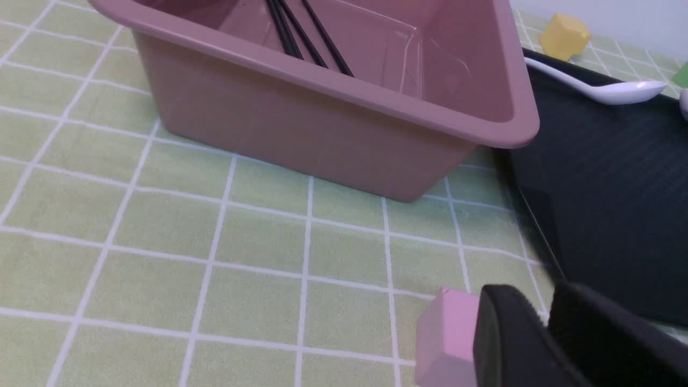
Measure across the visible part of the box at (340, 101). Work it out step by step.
Real size ≈ 20.9 cm
Opposite edges: (155, 101), (535, 101)
Size in pixels = 535 - 155 = 380 px
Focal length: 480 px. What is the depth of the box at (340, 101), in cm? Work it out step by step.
Distance = focal length · real size / size in pixels = 480 · 20.9 / 380 = 26.4 cm
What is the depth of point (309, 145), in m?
0.282
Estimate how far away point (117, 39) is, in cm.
34.1
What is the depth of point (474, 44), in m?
0.348
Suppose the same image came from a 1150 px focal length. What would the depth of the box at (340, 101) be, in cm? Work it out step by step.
Distance = focal length · real size / size in pixels = 1150 · 20.9 / 380 = 63.2 cm
